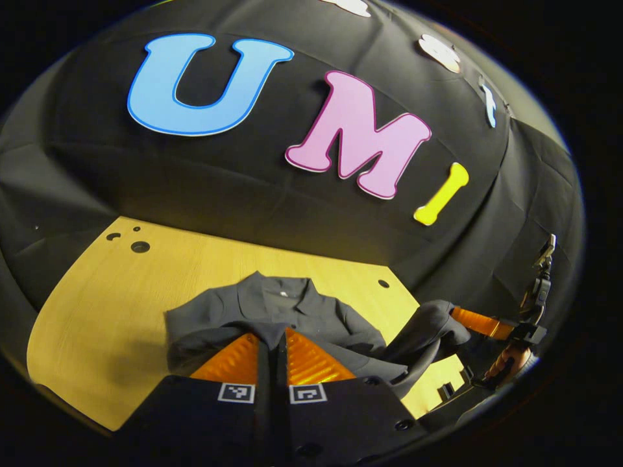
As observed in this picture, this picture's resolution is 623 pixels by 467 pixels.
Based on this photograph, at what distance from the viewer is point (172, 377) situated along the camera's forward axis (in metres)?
0.052

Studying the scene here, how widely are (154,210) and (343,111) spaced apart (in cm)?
57.2

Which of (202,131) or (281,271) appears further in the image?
(281,271)

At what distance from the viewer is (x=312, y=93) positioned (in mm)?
354

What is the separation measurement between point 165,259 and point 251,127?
408 millimetres

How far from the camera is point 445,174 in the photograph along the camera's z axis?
0.572 metres

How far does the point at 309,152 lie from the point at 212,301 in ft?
1.397

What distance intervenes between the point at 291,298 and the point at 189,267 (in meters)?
0.269

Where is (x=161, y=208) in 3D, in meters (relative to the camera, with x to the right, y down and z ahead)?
(-0.402, -0.082, 0.455)

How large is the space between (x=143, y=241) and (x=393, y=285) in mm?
879

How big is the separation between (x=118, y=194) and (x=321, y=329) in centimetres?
67.0

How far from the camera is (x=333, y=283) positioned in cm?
62.3

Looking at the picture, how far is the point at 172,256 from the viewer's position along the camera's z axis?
0.436 metres

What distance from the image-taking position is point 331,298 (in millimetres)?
537

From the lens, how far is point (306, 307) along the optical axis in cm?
47.7

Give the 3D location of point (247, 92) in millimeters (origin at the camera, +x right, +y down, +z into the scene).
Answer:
(-111, -327, 314)

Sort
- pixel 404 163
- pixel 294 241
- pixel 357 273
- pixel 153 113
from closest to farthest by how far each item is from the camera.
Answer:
pixel 153 113 → pixel 404 163 → pixel 294 241 → pixel 357 273

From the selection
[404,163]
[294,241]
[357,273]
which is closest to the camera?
[404,163]

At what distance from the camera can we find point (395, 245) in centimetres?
76.1

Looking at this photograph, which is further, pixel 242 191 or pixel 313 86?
pixel 242 191

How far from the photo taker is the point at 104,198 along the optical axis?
36.4 cm

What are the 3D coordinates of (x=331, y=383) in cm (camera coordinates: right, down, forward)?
(1.3, 7.2, 6.7)

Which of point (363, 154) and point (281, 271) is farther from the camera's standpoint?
point (281, 271)
